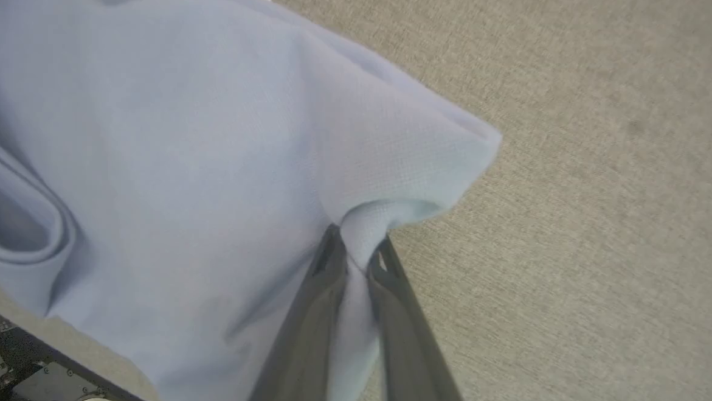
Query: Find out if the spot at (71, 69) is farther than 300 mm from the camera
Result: no
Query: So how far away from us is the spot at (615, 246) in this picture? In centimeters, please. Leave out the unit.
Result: 14.6
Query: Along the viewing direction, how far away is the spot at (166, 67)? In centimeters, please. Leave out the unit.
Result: 12.3
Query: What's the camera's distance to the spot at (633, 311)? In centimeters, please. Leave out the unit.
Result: 15.0
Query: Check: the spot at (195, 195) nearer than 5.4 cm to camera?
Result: no
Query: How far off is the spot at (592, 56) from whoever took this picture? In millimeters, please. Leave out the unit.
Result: 139
